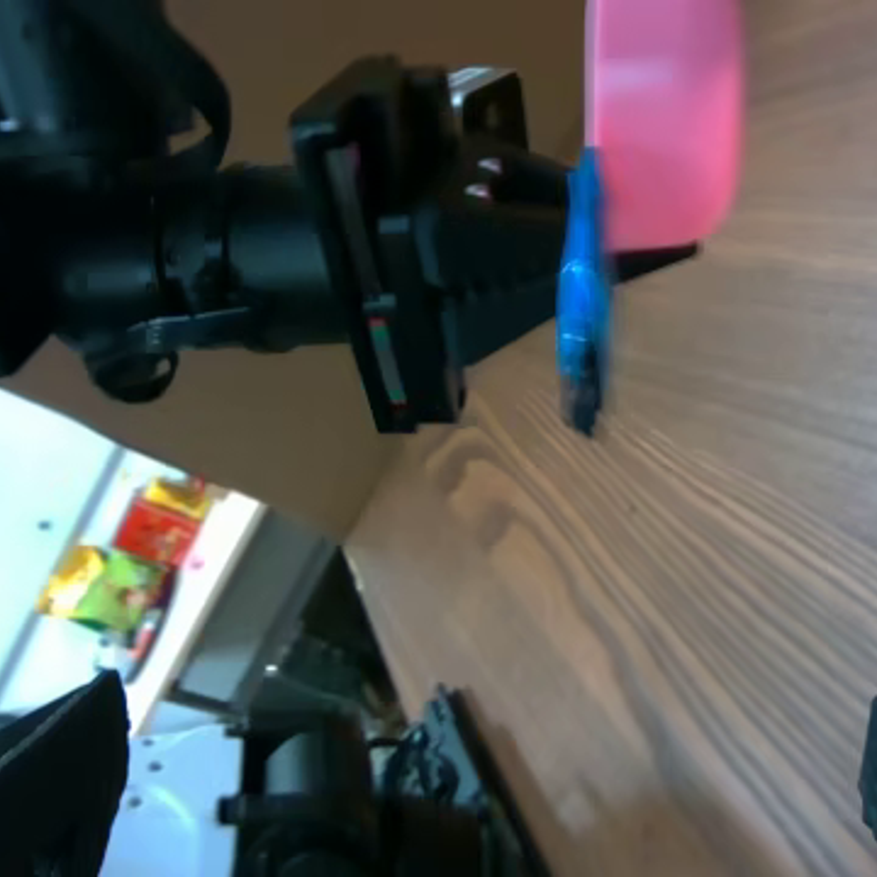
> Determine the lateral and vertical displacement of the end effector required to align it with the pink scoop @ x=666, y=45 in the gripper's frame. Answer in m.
It's 0.035 metres to the right and 0.078 metres up in the gripper's frame.
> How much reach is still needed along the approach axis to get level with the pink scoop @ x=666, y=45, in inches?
5.0 inches.
